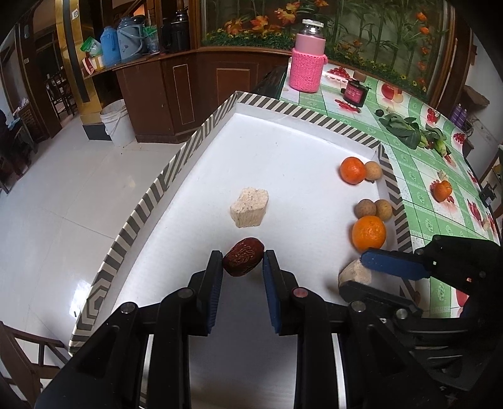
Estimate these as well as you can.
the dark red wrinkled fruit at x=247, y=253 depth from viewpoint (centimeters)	11.7
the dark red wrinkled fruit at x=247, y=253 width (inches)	0.7
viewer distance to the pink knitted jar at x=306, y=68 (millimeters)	338
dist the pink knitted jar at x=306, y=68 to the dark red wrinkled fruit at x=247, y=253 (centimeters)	42.8
